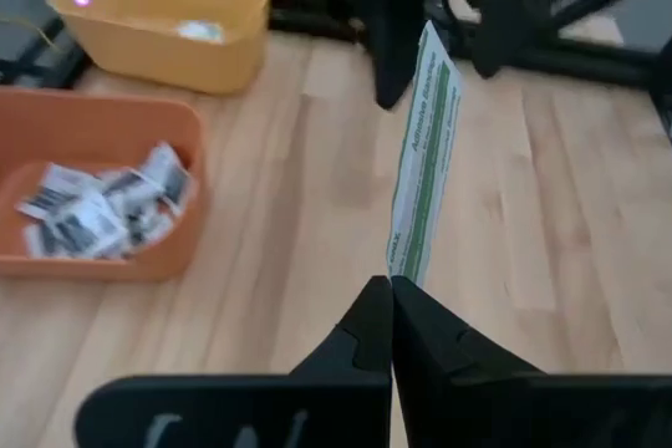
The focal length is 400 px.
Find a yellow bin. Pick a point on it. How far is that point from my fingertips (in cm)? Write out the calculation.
Where the fingertips would meet: at (392, 298), depth ≈ 11.0 cm
Yellow bin: at (126, 32), depth ≈ 40.2 cm
Forward = object depth − fingertip depth = 40.2 − 11.0 = 29.2 cm
Right of the fingertips ≈ -24.1 cm
Down from the fingertips ≈ -21.6 cm
Straight-line distance = √(forward² + right² + down²) = √(29.2² + (-24.1)² + (-21.6)²) = 43.6 cm
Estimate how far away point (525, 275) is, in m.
0.381
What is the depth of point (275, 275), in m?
0.351
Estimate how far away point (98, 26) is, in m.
0.403
